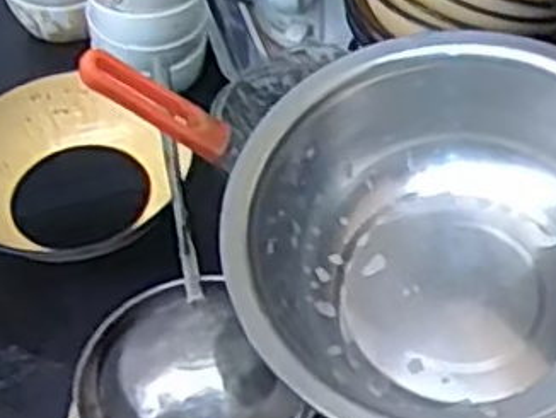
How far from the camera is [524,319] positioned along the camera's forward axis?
657 mm

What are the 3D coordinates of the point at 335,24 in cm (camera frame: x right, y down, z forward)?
(5.3, -17.3, 93.5)

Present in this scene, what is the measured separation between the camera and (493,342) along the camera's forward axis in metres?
0.651

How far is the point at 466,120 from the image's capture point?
2.201 feet

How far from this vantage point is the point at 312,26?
93.9 cm

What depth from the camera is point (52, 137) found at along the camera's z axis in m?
0.861

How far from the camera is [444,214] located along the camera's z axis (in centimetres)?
71.2

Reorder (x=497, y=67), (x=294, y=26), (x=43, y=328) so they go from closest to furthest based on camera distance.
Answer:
(x=497, y=67), (x=43, y=328), (x=294, y=26)

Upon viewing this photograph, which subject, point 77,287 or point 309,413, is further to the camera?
point 77,287

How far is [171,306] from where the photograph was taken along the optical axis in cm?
69.0

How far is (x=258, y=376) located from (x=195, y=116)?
0.574ft

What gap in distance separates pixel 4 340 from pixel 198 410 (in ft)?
0.714

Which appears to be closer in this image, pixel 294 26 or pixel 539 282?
pixel 539 282

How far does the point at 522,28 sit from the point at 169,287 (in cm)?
30.1

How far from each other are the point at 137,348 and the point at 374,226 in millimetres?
179

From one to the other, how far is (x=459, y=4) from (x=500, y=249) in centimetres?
17.1

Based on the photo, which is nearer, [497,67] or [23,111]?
[497,67]

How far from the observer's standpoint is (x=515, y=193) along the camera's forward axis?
70.4cm

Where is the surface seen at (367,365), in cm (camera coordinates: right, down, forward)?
(5.7, 10.0, 64.9)

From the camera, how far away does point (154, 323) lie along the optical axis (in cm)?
68.8

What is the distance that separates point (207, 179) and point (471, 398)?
29.2 centimetres

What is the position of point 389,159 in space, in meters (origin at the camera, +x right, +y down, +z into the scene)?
(0.077, -0.034, 0.693)

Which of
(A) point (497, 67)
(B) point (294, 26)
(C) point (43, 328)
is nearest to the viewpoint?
(A) point (497, 67)
